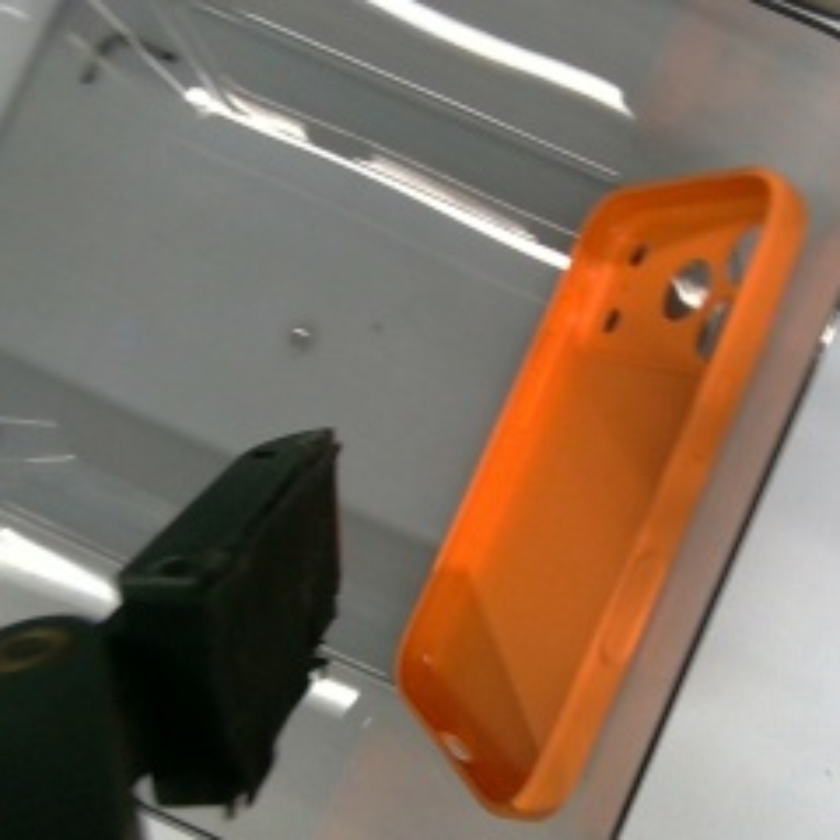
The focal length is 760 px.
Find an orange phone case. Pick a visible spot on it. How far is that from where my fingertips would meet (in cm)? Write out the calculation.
Where the fingertips would meet: at (584, 464), depth: about 11.2 cm
Orange phone case: at (512, 561), depth: about 20.4 cm
Forward = object depth - fingertip depth = 20.4 - 11.2 = 9.2 cm
Right of the fingertips: about -1.2 cm
Down from the fingertips: about 3.1 cm
Total distance = sqrt(forward^2 + right^2 + down^2) = sqrt(9.2^2 + (-1.2)^2 + 3.1^2) = 9.8 cm
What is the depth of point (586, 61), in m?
0.231
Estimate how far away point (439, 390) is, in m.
0.226
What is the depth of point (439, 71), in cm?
23.1
